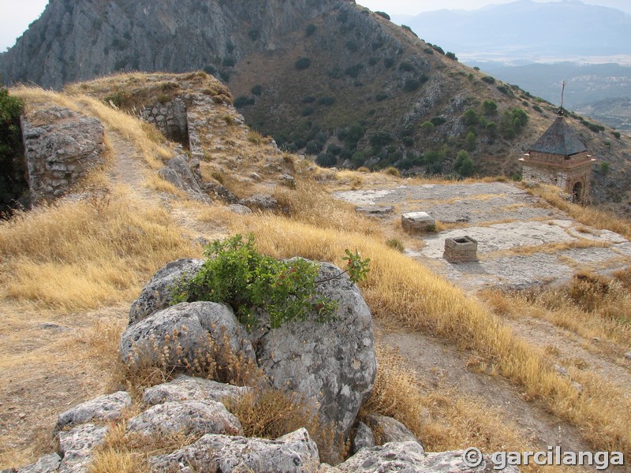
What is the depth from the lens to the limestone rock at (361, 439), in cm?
315.1
